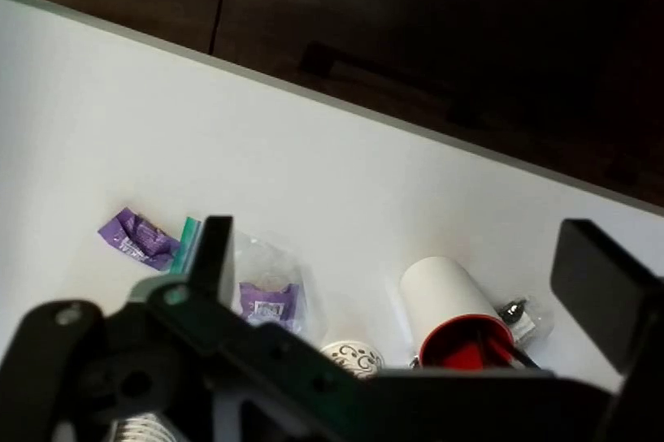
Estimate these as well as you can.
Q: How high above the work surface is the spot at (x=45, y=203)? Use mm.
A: 0
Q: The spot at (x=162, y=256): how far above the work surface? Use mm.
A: 15
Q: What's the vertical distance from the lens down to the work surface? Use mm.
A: 529
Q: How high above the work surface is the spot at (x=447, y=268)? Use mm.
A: 16
